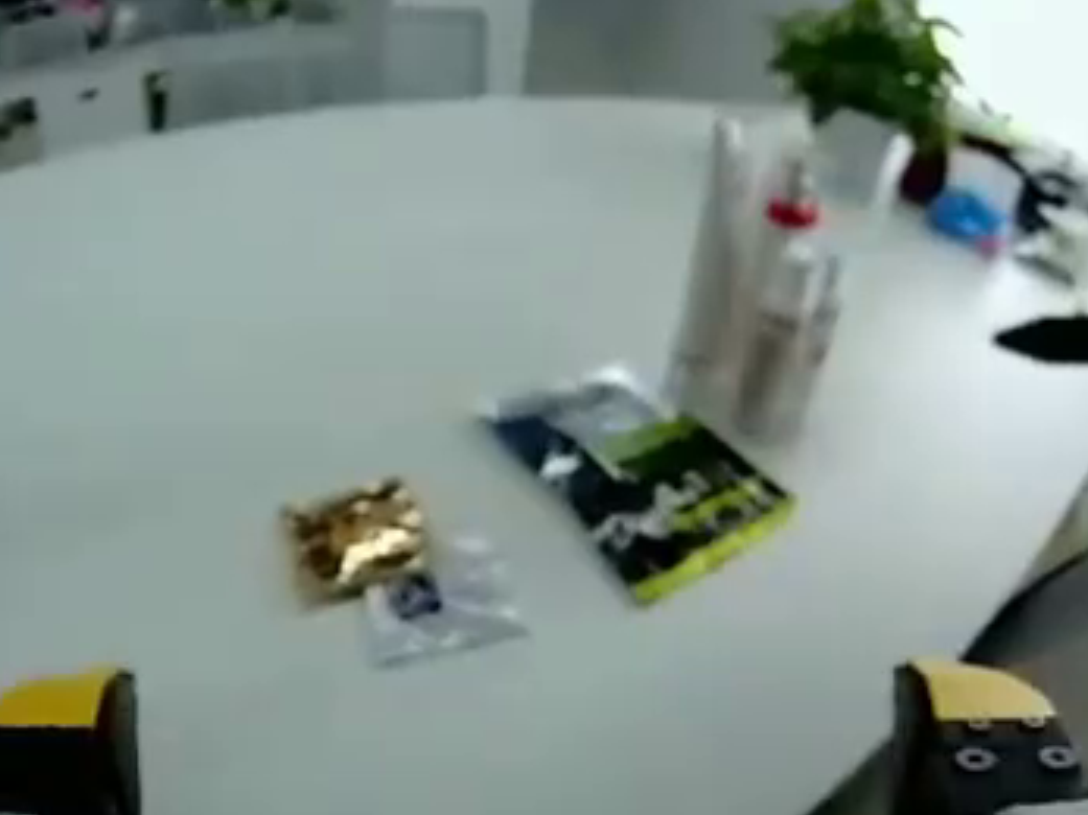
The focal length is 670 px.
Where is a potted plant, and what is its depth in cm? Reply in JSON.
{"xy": [873, 70], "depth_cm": 81.7}
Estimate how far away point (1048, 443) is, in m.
0.402
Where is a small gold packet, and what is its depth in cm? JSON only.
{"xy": [355, 534], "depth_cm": 30.6}
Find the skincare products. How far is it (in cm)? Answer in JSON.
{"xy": [757, 296], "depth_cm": 35.4}
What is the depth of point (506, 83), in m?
2.843
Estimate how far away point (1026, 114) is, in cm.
155.2
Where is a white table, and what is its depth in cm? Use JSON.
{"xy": [148, 437], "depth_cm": 35.2}
